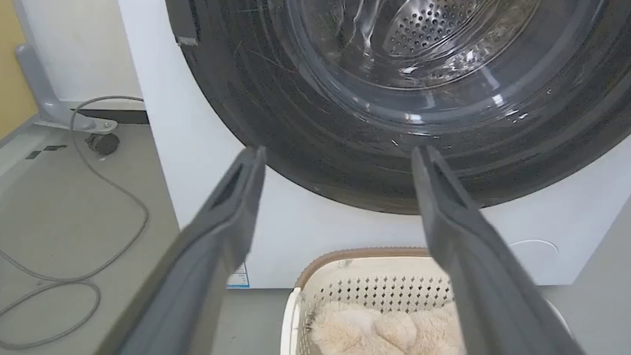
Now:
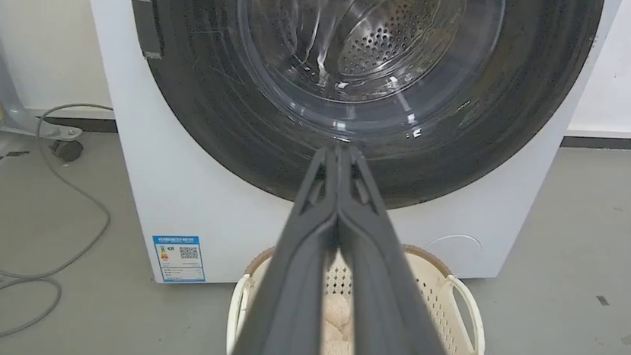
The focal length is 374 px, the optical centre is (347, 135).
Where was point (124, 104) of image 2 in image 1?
[155, 95]
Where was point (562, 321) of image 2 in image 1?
out of view
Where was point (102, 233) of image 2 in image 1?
[140, 232]
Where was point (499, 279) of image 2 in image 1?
[574, 287]
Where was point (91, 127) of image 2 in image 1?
[127, 119]
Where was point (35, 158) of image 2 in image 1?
[71, 152]
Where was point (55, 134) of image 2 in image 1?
[91, 127]
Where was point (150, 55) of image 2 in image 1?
[184, 41]
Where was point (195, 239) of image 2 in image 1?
hidden
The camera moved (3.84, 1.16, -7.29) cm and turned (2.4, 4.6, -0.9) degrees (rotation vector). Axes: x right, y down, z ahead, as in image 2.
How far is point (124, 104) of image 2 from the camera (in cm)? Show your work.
Same point in image 1: (155, 95)
Lens distortion: small
Without the rotation = (155, 95) rotated by (-2.4, -4.6, 0.9) degrees = (117, 106)
Parallax in x = 117 − 124 = -7 px, too small to triangulate
Depth ≈ 45.7 cm
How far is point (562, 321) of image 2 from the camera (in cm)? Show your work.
Same point in image 1: out of view, so can't triangulate
Depth ≈ 67.5 cm
